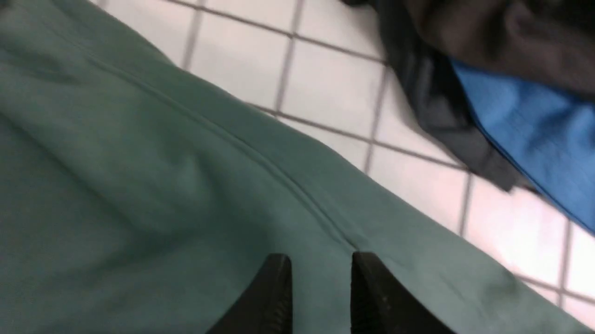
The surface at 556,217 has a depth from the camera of 19.9 cm.
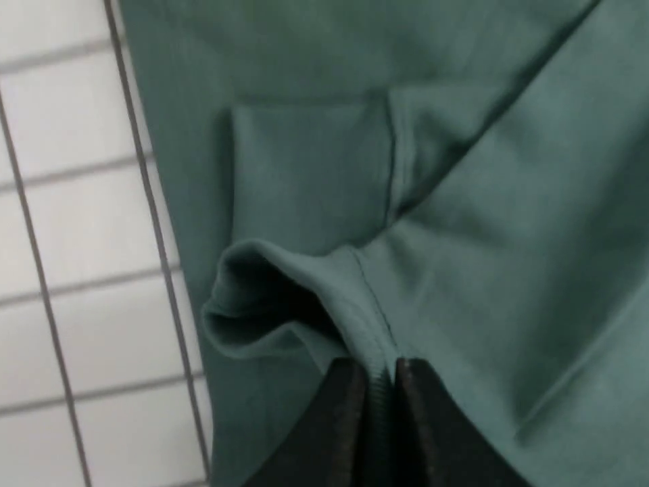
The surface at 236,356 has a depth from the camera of 21.9 cm.
